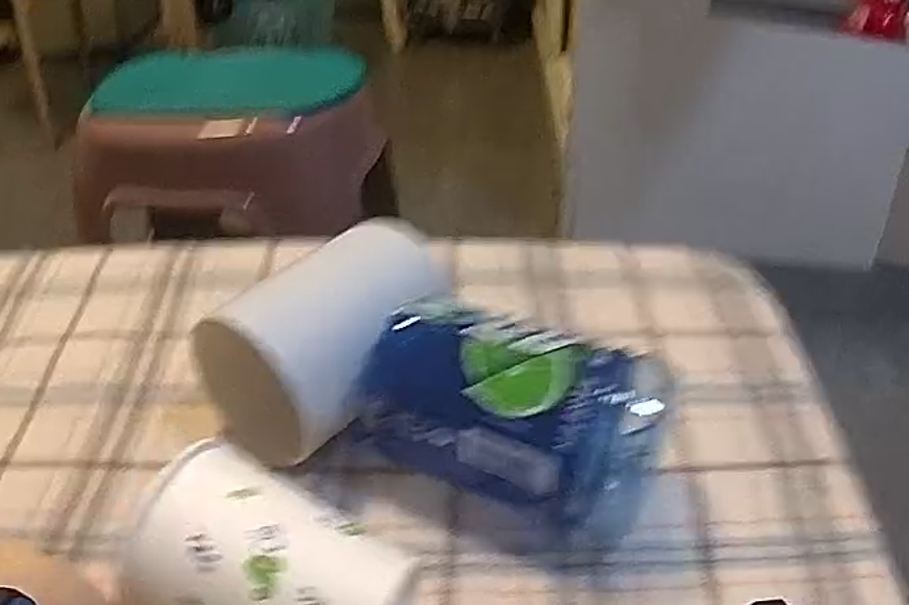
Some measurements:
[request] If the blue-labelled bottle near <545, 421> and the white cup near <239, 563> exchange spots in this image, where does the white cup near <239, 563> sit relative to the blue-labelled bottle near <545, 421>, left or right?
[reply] right
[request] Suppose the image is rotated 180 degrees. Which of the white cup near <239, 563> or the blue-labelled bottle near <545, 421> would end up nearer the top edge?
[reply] the white cup
